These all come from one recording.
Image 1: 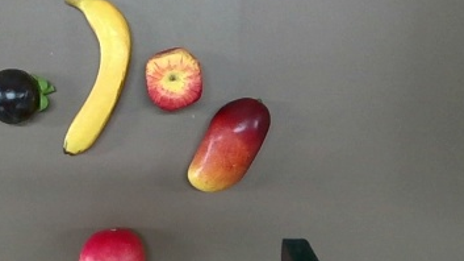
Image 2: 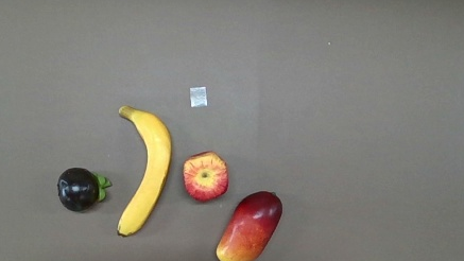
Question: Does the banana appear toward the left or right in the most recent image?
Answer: left

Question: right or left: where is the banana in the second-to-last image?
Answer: left

